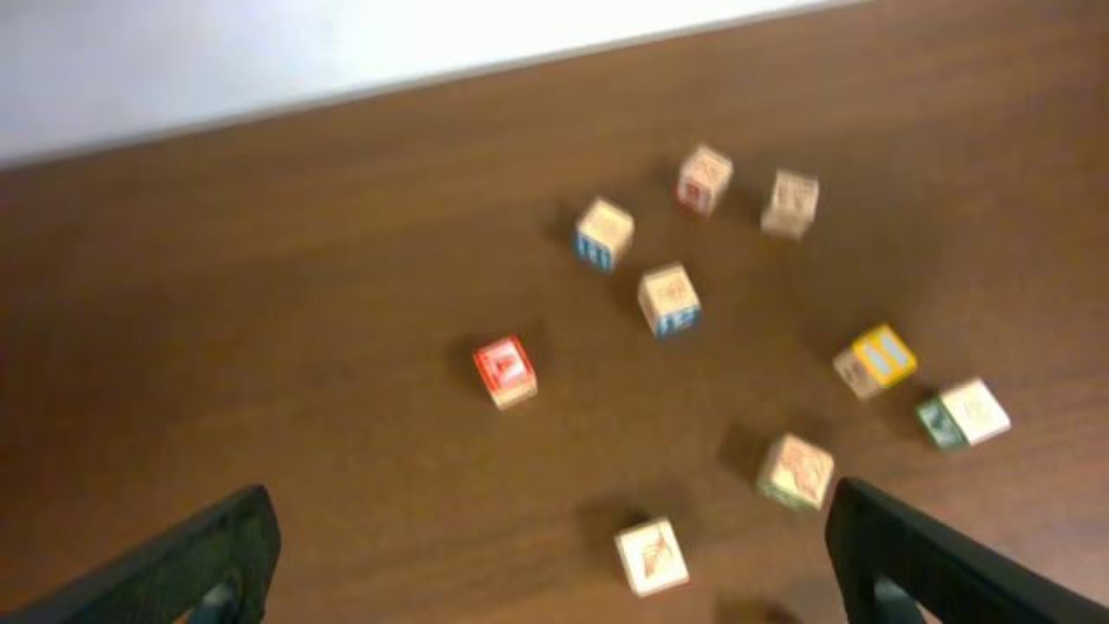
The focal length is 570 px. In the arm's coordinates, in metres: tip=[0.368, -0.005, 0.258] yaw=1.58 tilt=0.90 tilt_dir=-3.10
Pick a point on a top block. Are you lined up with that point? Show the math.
Top block: pixel (706, 167)
Where the gripper would land, going straight down: (570, 563)
Offset right in the picture ≈ 0.102 m
Offset up in the picture ≈ 0.268 m
Picture right, in the arm's axes = (cos(yaw), sin(yaw)) = (cos(1.58), sin(1.58)) = (-0.009, 1.000)
Picture up, in the arm's axes = (-sin(yaw), cos(yaw)) = (-1.000, -0.009)
Move = offset right · picture right + offset up · picture up = 0.102 · (-0.009, 1.000) + 0.268 · (-1.000, -0.009) = (-0.269, 0.100) m
Goal = tip + move = (0.368, -0.005) + (-0.269, 0.100) = (0.099, 0.095) m
Distance to move = √((-0.269)² + 0.100²) = 0.287 m
Lined up (within 0.02 m)? 0.287 ≥ 0.02, so no
